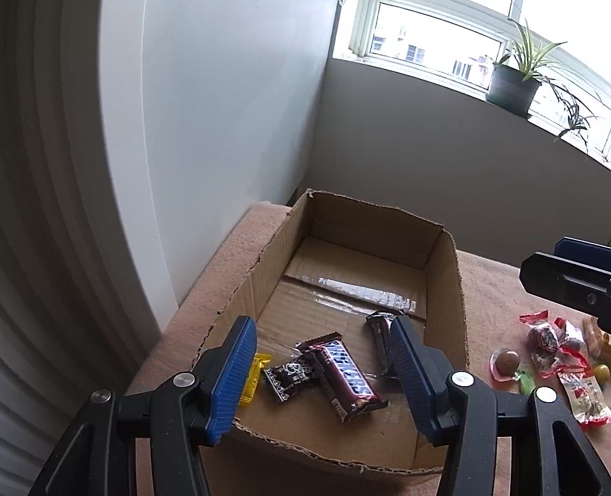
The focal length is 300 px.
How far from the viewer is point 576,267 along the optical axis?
0.278 feet

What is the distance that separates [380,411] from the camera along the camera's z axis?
192 mm

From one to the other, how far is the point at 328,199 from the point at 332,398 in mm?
206

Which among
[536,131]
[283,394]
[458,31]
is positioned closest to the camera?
[283,394]

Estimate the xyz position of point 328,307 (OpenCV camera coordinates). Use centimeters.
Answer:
(2.1, 5.5, 27.3)

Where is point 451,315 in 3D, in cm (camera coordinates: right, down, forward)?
(12.1, 5.7, 22.3)

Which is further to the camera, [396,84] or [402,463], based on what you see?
[396,84]

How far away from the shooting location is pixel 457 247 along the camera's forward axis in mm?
817

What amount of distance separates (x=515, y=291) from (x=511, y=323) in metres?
0.066

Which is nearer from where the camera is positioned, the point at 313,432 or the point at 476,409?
the point at 476,409

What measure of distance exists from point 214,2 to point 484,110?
67.3 cm

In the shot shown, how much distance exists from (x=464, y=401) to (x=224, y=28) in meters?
0.284

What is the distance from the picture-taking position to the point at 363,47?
3.676ft

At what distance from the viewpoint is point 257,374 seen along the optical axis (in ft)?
0.645

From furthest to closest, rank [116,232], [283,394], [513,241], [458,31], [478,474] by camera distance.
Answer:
1. [458,31]
2. [513,241]
3. [283,394]
4. [116,232]
5. [478,474]

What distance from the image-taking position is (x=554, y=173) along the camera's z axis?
0.596m

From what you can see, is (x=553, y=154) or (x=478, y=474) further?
(x=553, y=154)

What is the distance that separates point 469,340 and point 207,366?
0.267m

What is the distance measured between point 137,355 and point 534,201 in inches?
37.82

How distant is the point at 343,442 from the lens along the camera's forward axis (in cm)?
17.3

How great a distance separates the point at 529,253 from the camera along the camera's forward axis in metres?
0.757

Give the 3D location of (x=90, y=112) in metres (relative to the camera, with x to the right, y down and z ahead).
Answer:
(-0.110, -0.067, 0.110)

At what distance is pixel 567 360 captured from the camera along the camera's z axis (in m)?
0.218
